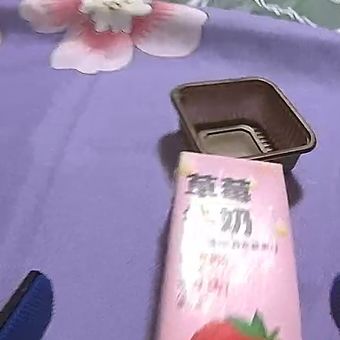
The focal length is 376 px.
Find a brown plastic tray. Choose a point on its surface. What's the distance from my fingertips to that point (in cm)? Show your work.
Where the fingertips would meet: at (185, 274), depth ≈ 13.1 cm
Brown plastic tray: at (242, 123), depth ≈ 24.0 cm
Forward = object depth - fingertip depth = 24.0 - 13.1 = 10.9 cm
Right of the fingertips ≈ 3.7 cm
Down from the fingertips ≈ -6.9 cm
Distance = sqrt(forward^2 + right^2 + down^2) = sqrt(10.9^2 + 3.7^2 + (-6.9)^2) = 13.4 cm
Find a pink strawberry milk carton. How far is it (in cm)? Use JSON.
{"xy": [227, 300], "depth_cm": 11.9}
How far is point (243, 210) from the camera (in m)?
0.145
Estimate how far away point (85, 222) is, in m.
0.181
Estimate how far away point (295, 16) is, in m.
0.742
